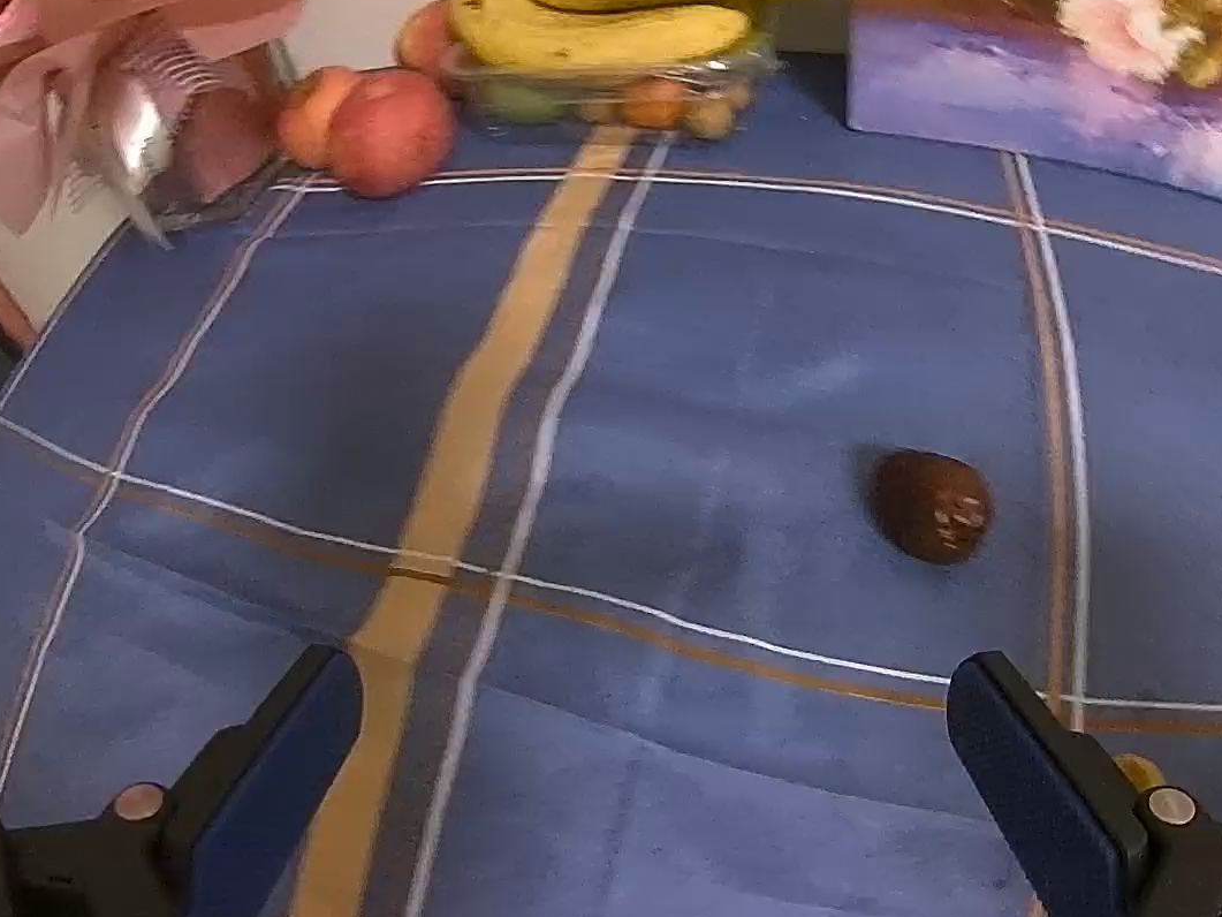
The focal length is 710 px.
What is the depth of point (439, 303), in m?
0.313
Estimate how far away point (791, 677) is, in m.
0.206
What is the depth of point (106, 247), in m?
0.419
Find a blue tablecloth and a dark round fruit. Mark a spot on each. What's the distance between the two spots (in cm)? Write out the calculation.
Blue tablecloth: pixel (521, 843), depth: about 18.6 cm
Dark round fruit: pixel (934, 504), depth: about 20.5 cm
Offset in the image plane: about 16.3 cm
Depth offset = 20.5 - 18.6 = 1.9 cm
Distance = sqrt(offset in the image plane^2 + depth offset^2) = sqrt(16.3^2 + 1.9^2) = 16.4 cm
